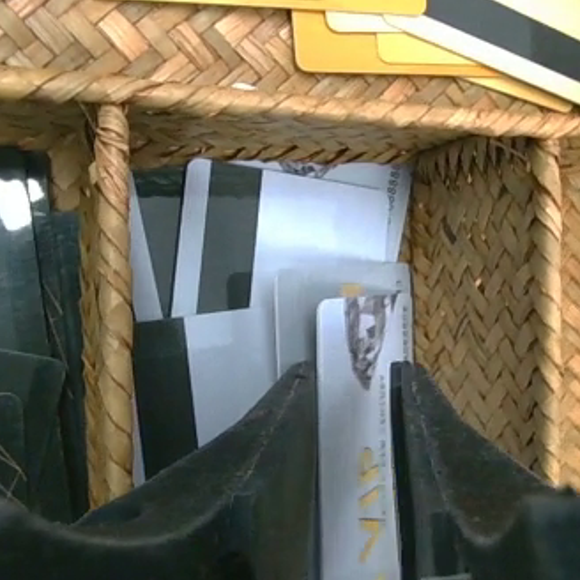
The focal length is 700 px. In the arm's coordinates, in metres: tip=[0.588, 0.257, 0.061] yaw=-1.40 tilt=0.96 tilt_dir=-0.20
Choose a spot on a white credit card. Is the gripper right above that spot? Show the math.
White credit card: pixel (365, 442)
Going straight down, the gripper lands at: (316, 367)
Gap right in the image: about 0.013 m
Gap up in the image: about -0.019 m
Image right, in the arm's axes = (cos(yaw), sin(yaw)) = (cos(-1.40), sin(-1.40)) = (0.170, -0.985)
Image up, in the arm's axes = (-sin(yaw), cos(yaw)) = (0.985, 0.170)
Move = gap right * image right + gap up * image up = 0.013 * (0.170, -0.985) + (-0.019) * (0.985, 0.170) = (-0.017, -0.016) m
New position = tip + move = (0.588, 0.257) + (-0.017, -0.016) = (0.571, 0.241) m
Distance to move = sqrt((-0.017)^2 + (-0.016)^2) = 0.023 m
Lined up (within 0.02 m)? 0.023 >= 0.02, so no
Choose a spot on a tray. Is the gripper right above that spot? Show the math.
Tray: pixel (485, 266)
Going straight down, the gripper lands at: (316, 367)
Gap right in the image: about 0.033 m
Gap up in the image: about 0.024 m
Image right, in the arm's axes = (cos(yaw), sin(yaw)) = (cos(-1.40), sin(-1.40)) = (0.170, -0.985)
Image up, in the arm's axes = (-sin(yaw), cos(yaw)) = (0.985, 0.170)
Move = gap right * image right + gap up * image up = 0.033 * (0.170, -0.985) + 0.024 * (0.985, 0.170) = (0.029, -0.028) m
New position = tip + move = (0.588, 0.257) + (0.029, -0.028) = (0.617, 0.229) m
Distance to move = sqrt(0.029^2 + (-0.028)^2) = 0.040 m
Lined up (within 0.02 m)? 0.040 >= 0.02, so no
